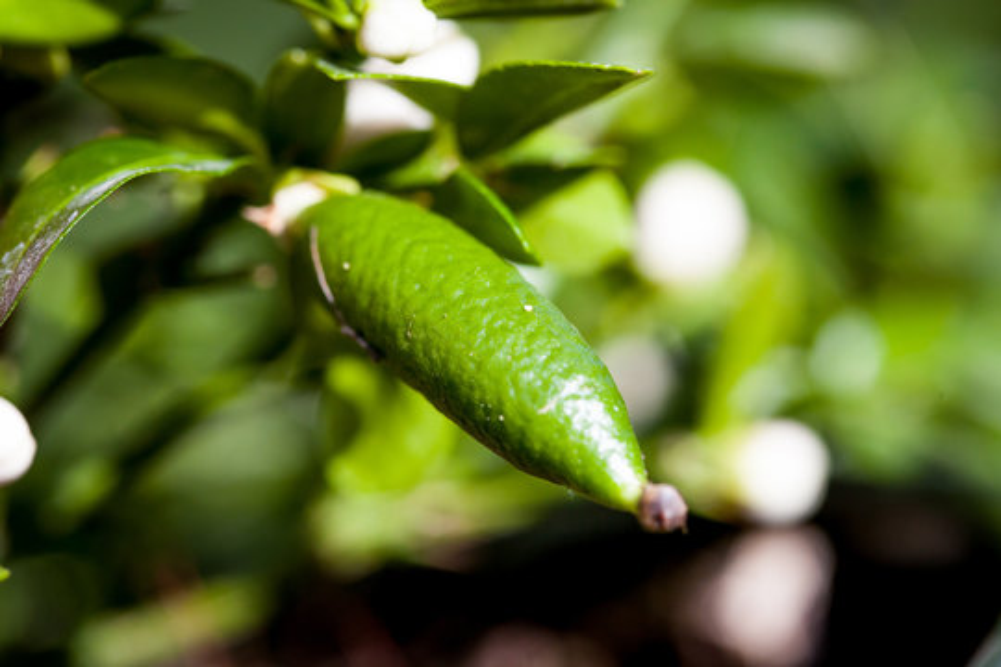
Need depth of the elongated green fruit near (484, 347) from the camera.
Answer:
17.3 cm.
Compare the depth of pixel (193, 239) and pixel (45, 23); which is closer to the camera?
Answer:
Pixel (45, 23).
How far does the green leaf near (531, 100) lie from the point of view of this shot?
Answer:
20.3 cm.
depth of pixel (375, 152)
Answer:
22.0 cm.
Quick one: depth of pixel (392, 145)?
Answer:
22.0 cm.
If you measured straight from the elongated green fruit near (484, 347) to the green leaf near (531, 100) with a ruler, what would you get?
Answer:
4.3 cm.
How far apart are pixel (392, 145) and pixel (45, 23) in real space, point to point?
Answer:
4.8 cm.
